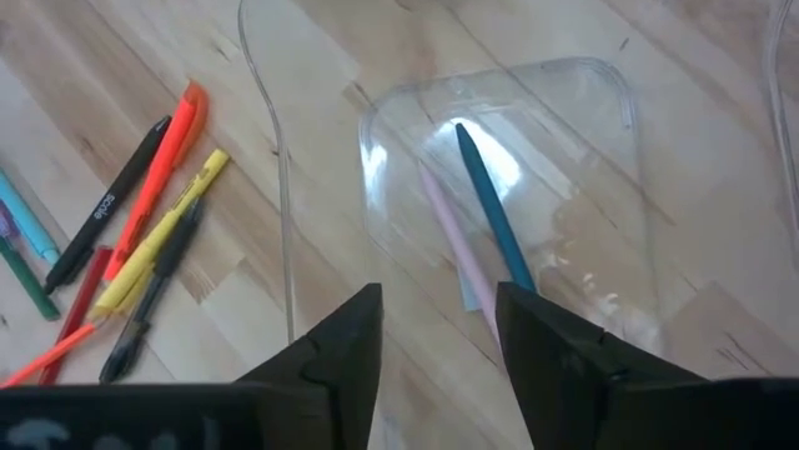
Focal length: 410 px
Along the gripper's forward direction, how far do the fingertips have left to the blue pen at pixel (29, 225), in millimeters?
The forward offset of the blue pen at pixel (29, 225) from the gripper's fingertips along the gripper's axis is 162 mm.
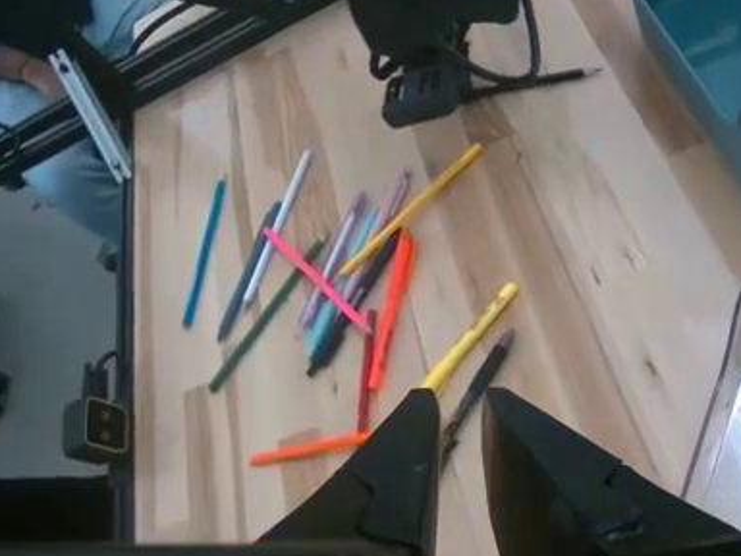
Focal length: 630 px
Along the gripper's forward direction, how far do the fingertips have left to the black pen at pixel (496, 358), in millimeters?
The forward offset of the black pen at pixel (496, 358) from the gripper's fingertips along the gripper's axis is 308 mm.
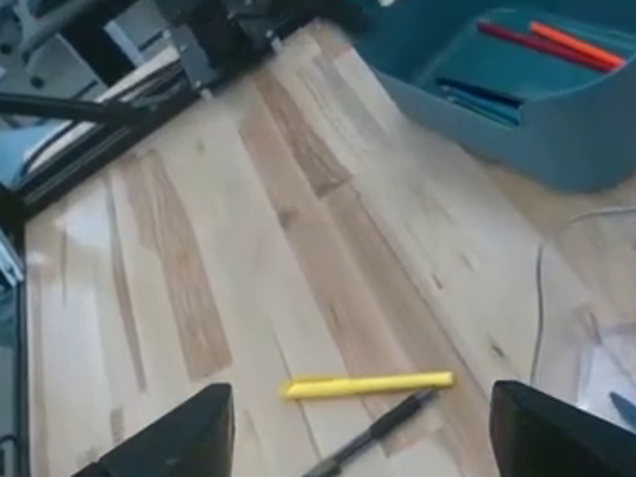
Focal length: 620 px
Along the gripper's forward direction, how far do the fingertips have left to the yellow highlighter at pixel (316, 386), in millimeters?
The forward offset of the yellow highlighter at pixel (316, 386) from the gripper's fingertips along the gripper's axis is 322 mm.
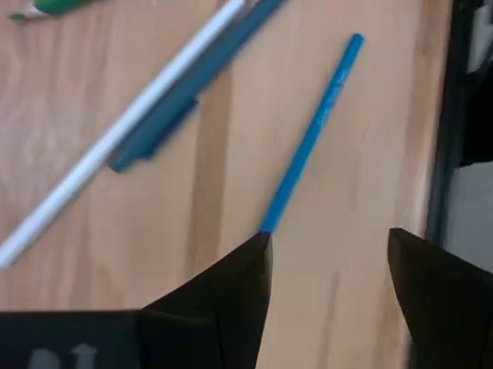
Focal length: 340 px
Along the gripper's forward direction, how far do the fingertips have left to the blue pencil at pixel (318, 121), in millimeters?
The forward offset of the blue pencil at pixel (318, 121) from the gripper's fingertips along the gripper's axis is 86 mm.
